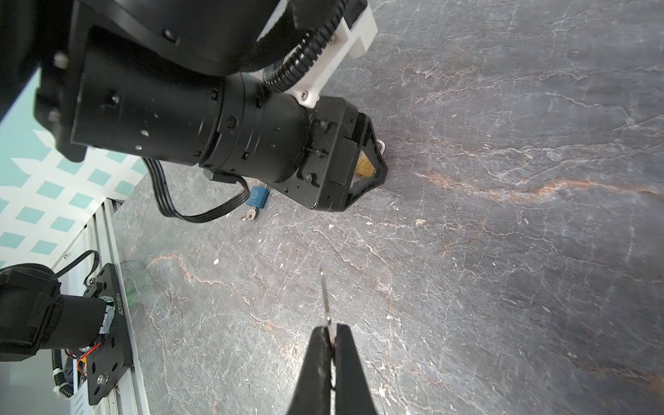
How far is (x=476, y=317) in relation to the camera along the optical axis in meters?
0.181

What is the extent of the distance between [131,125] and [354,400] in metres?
0.121

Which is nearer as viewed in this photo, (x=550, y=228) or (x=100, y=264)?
(x=550, y=228)

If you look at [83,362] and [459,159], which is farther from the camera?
[83,362]

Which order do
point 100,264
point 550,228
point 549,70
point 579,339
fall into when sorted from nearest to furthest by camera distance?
point 579,339 → point 550,228 → point 549,70 → point 100,264

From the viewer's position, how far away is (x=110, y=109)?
0.095 metres

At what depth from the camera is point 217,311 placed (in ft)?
0.976

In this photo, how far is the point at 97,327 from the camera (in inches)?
14.03

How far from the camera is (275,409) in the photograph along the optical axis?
225 mm

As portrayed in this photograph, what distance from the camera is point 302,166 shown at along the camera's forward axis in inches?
6.62

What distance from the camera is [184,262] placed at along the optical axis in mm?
360

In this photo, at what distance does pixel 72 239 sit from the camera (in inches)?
22.68

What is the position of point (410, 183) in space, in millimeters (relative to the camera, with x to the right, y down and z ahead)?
(75, -22, 241)

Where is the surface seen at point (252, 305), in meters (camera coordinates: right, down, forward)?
(-0.085, 0.098, 0.276)

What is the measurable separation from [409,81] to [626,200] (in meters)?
0.205

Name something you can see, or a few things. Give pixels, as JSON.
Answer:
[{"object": "key", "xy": [324, 298]}]

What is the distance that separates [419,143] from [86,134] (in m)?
0.241

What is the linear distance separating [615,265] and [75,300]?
55.8cm
